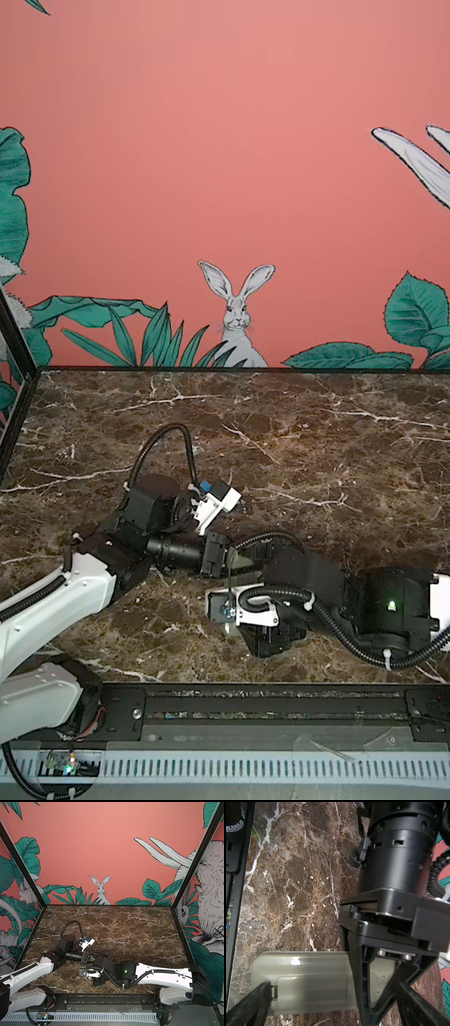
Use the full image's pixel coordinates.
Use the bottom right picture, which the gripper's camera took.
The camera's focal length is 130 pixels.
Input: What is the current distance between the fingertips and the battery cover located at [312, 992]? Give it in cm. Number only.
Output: 1.7
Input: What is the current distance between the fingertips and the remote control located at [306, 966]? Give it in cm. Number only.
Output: 2.5
